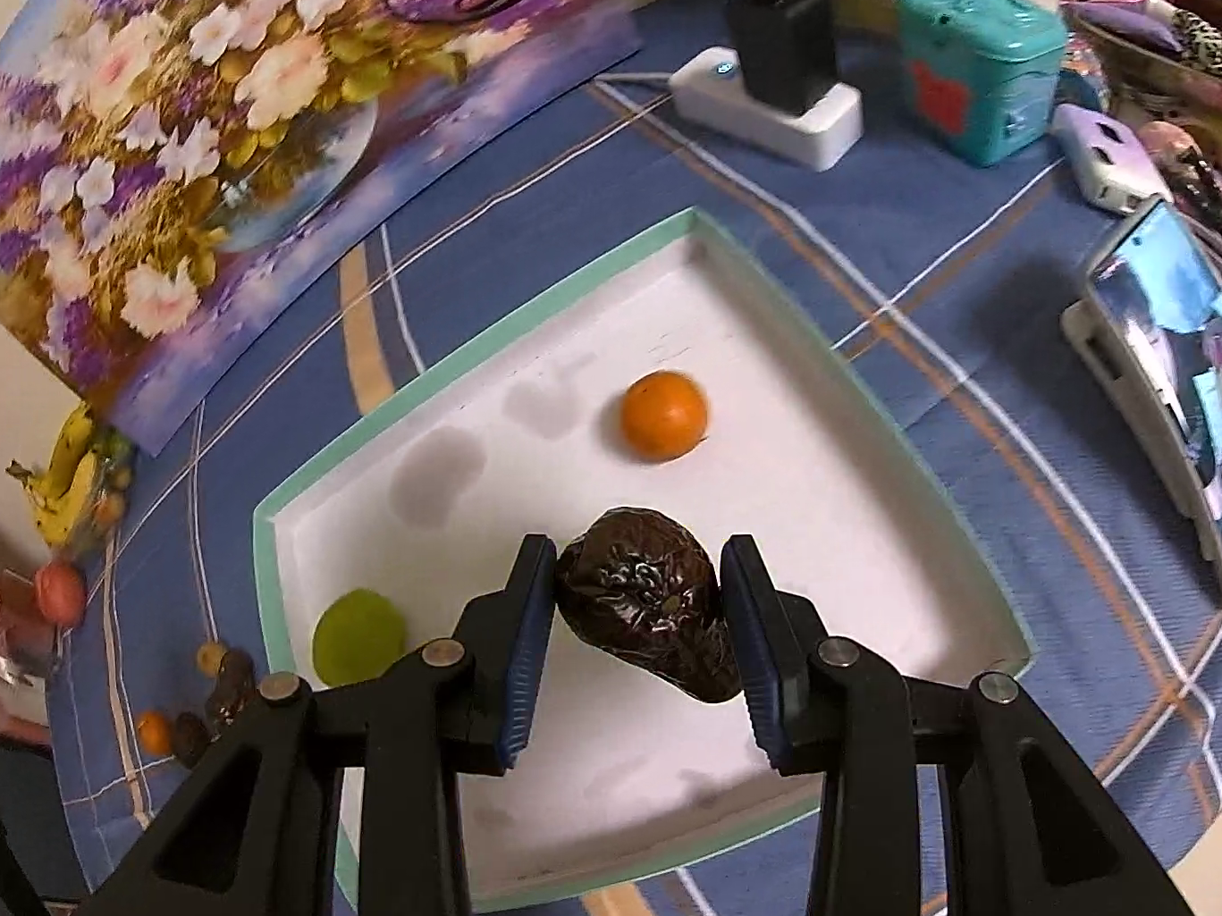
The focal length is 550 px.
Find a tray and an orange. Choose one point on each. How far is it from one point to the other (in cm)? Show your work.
Tray: at (458, 390), depth ≈ 25.9 cm
Orange: at (665, 415), depth ≈ 19.8 cm
Difference in the image plane ≈ 9.8 cm
Depth difference = 25.9 - 19.8 = 6.1 cm
Distance = sqrt(difference in the image plane^2 + depth difference^2) = sqrt(9.8^2 + 6.1^2) = 11.5 cm
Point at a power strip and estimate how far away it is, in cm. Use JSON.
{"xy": [813, 138], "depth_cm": 24.8}
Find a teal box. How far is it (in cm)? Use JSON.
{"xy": [981, 64], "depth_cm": 17.9}
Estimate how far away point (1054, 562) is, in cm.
15.2
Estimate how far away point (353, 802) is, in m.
0.188
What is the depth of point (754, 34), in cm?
21.5
